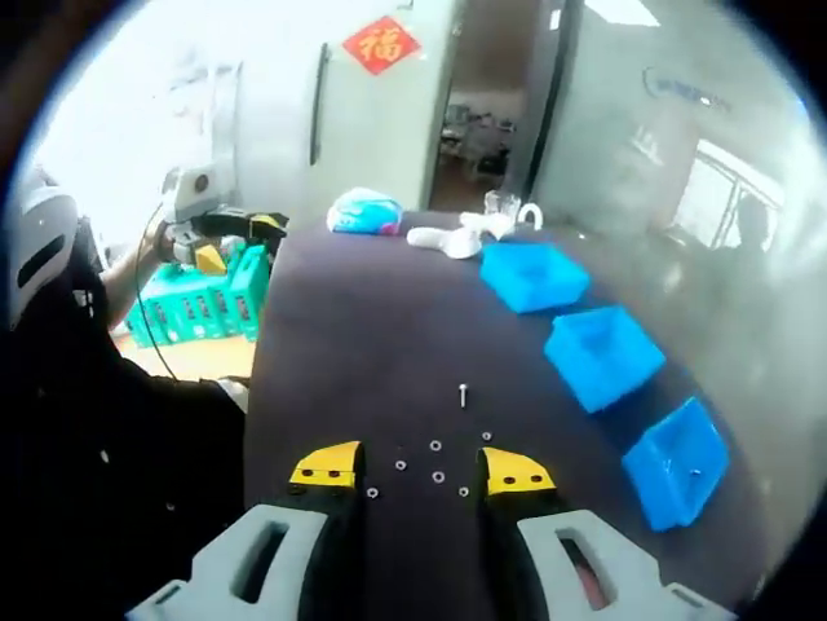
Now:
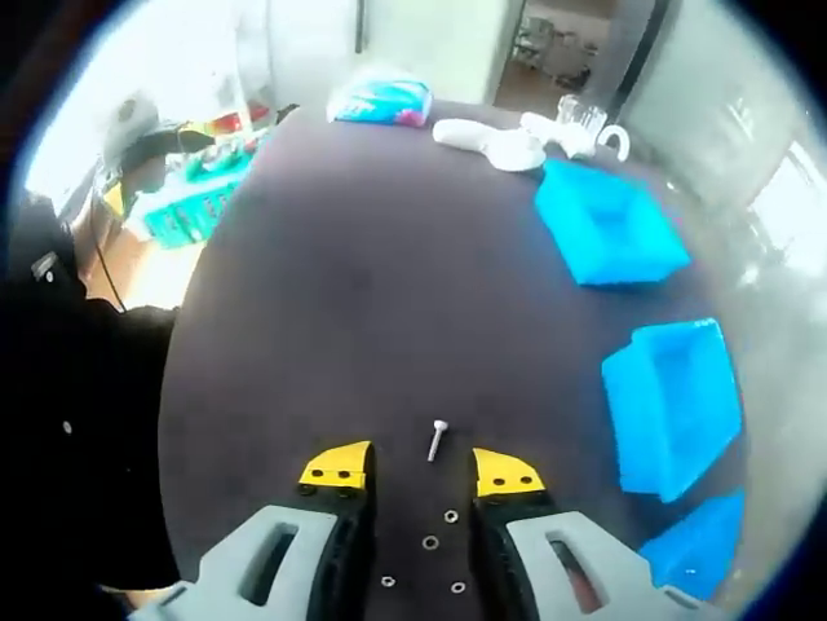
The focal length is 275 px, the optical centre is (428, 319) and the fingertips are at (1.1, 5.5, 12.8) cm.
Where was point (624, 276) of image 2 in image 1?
[549, 301]
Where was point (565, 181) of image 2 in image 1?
[497, 254]
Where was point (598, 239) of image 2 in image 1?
[525, 282]
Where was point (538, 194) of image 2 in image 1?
[481, 269]
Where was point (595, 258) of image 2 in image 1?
[524, 293]
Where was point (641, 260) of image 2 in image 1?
[557, 287]
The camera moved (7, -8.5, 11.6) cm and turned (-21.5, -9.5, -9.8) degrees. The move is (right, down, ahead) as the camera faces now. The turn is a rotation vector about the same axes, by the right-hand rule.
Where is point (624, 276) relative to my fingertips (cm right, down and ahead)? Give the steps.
Same point in image 1: (549, 301)
Lens distortion: too large to triangulate
Depth by eye ≈ 21.0 cm
Right of the camera ≈ 18.6 cm
Down from the camera ≈ -4.1 cm
Offset = (right, down, depth) - fingertips = (18.6, -4.1, 21.0) - (1.1, 5.5, 12.8) = (17.5, -9.6, 8.2) cm
Between the fingers? no
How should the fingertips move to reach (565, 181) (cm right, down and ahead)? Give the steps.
Same point in image 1: (497, 254)
Lens distortion: too large to triangulate
Depth by eye ≈ 20.7 cm
Right of the camera ≈ 12.6 cm
Down from the camera ≈ -12.7 cm
Offset = (right, down, depth) - fingertips = (12.6, -12.7, 20.7) - (1.1, 5.5, 12.8) = (11.5, -18.2, 7.9) cm
Between the fingers? no
